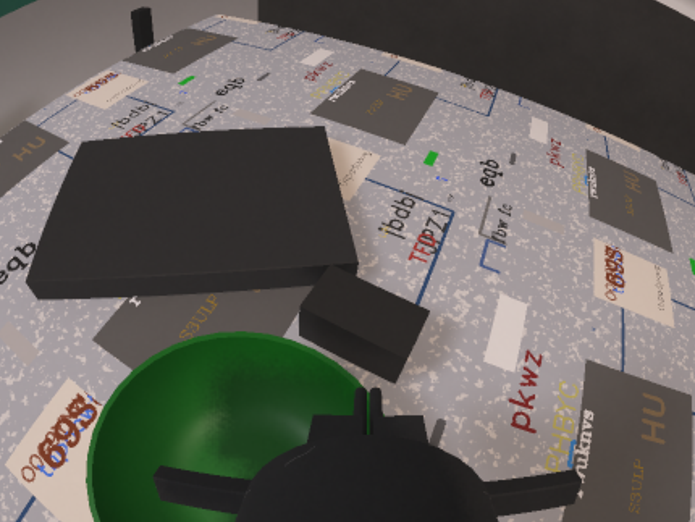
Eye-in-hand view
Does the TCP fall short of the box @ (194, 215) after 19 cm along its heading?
No
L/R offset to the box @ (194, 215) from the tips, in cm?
11.7 cm to the left
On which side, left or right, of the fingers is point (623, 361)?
Right
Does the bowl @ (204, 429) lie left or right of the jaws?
Left
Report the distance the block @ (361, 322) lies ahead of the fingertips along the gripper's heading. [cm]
Approx. 7.9 cm
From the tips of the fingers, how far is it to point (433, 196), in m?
Approx. 0.232 m
